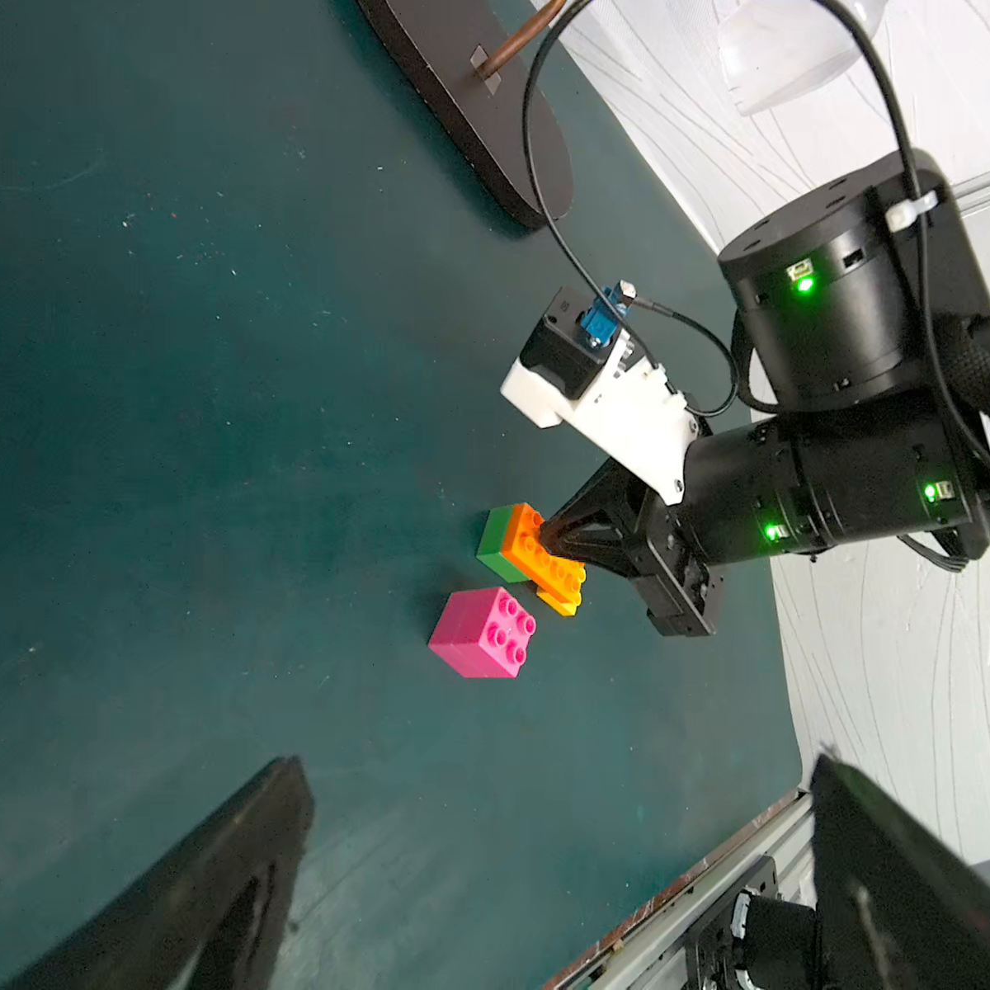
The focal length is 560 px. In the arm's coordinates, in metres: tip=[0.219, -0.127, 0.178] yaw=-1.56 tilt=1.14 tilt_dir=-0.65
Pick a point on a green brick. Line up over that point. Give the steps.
Green brick: pixel (492, 541)
Spot straight below the gripper: (174, 739)
Gap right in the image: about 0.137 m
Gap up in the image: about 0.089 m
Image right, in the arm's axes = (cos(yaw), sin(yaw)) = (cos(-1.56), sin(-1.56)) = (0.011, -1.000)
Image up, in the arm's axes = (-sin(yaw), cos(yaw)) = (1.000, 0.011)
Move = gap right * image right + gap up * image up = 0.137 * (0.011, -1.000) + 0.089 * (1.000, 0.011) = (0.091, -0.136) m
Goal = tip + move = (0.219, -0.127) + (0.091, -0.136) = (0.310, -0.263) m
Length of the move = sqrt(0.091^2 + (-0.136)^2) = 0.164 m
Lined up before the move (within 0.02 m)? 0.164 >= 0.02, so no
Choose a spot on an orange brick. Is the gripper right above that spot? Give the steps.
Orange brick: pixel (553, 572)
Spot straight below the gripper: (174, 739)
Gap right in the image: about 0.162 m
Gap up in the image: about 0.072 m
Image right, in the arm's axes = (cos(yaw), sin(yaw)) = (cos(-1.56), sin(-1.56)) = (0.011, -1.000)
Image up, in the arm's axes = (-sin(yaw), cos(yaw)) = (1.000, 0.011)
Move = gap right * image right + gap up * image up = 0.162 * (0.011, -1.000) + 0.072 * (1.000, 0.011) = (0.074, -0.161) m
Goal = tip + move = (0.219, -0.127) + (0.074, -0.161) = (0.293, -0.288) m
Length of the move = sqrt(0.074^2 + (-0.161)^2) = 0.177 m
Lined up (within 0.02 m)? 0.177 >= 0.02, so no
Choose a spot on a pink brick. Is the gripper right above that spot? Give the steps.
Pink brick: pixel (487, 627)
Spot straight below the gripper: (174, 739)
Gap right in the image: about 0.110 m
Gap up in the image: about 0.041 m
Image right, in the arm's axes = (cos(yaw), sin(yaw)) = (cos(-1.56), sin(-1.56)) = (0.011, -1.000)
Image up, in the arm's axes = (-sin(yaw), cos(yaw)) = (1.000, 0.011)
Move = gap right * image right + gap up * image up = 0.110 * (0.011, -1.000) + 0.041 * (1.000, 0.011) = (0.042, -0.110) m
Goal = tip + move = (0.219, -0.127) + (0.042, -0.110) = (0.261, -0.237) m
Length of the move = sqrt(0.042^2 + (-0.110)^2) = 0.118 m
Lined up (within 0.02 m)? 0.118 >= 0.02, so no
